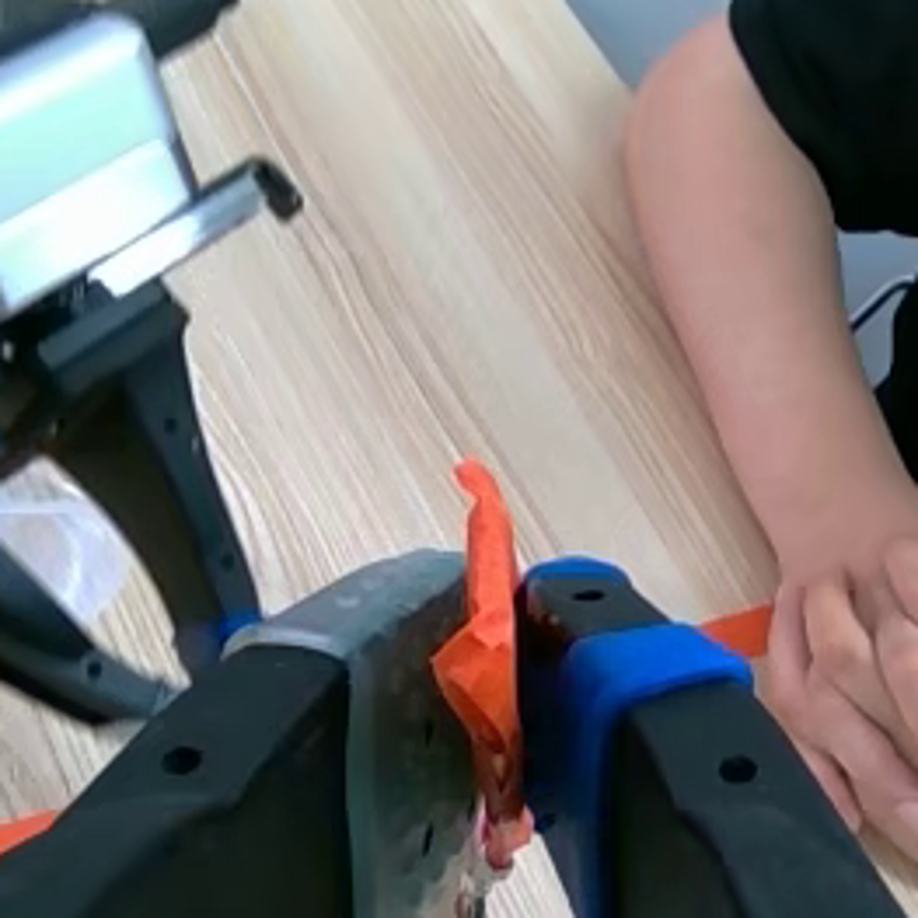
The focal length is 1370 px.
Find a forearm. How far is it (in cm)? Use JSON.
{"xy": [731, 204], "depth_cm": 60.6}
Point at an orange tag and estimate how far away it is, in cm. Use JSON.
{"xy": [476, 671], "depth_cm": 11.0}
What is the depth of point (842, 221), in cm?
65.4
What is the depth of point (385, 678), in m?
0.11
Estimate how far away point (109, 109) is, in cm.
18.2
